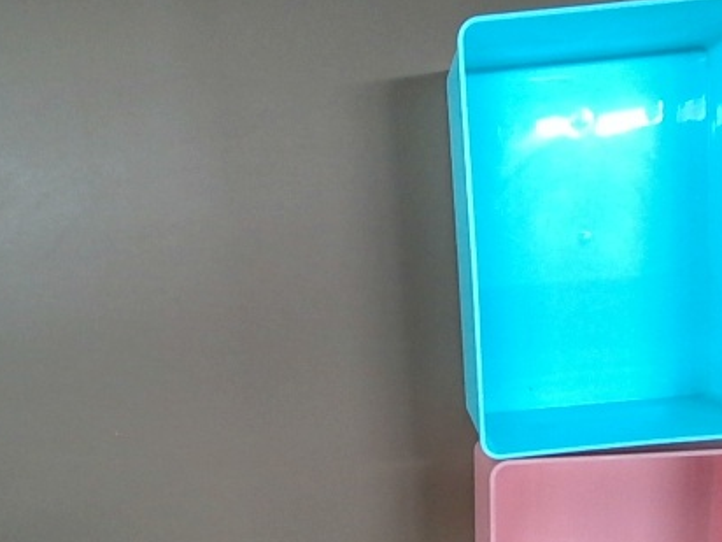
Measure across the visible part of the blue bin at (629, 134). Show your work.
True size ≈ 32.2 cm
Edge pixels: (623, 3), (650, 442)
Size in the image = √((650 - 623)² + (442 - 3)²) = 440 px
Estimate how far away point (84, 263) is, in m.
0.599
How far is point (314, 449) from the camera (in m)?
0.623
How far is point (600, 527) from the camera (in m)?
0.629
